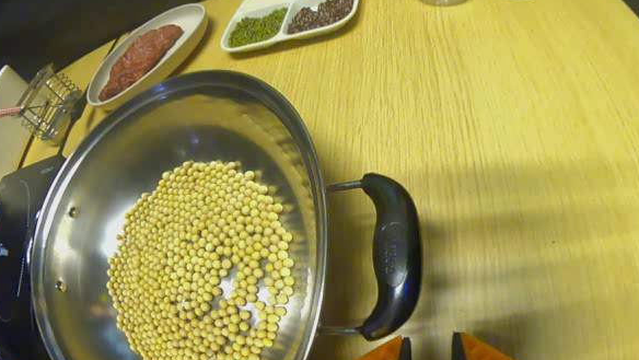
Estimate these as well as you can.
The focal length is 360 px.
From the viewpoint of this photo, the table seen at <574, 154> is 189mm away.
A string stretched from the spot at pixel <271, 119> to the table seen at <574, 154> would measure 202mm.
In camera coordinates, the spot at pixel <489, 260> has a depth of 176mm.
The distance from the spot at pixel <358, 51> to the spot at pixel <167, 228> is 239mm.
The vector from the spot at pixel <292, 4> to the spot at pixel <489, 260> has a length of 370mm.
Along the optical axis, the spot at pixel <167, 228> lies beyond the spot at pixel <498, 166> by 58mm.
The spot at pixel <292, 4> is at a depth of 369mm.
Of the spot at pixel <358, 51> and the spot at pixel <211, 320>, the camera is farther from the spot at pixel <358, 51>.
